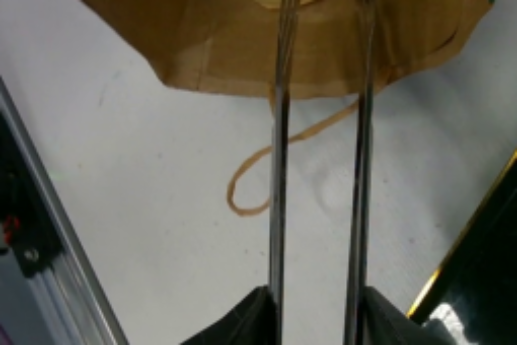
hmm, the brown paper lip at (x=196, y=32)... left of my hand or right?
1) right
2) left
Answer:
2
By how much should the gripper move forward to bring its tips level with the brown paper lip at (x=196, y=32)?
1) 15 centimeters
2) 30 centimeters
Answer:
1
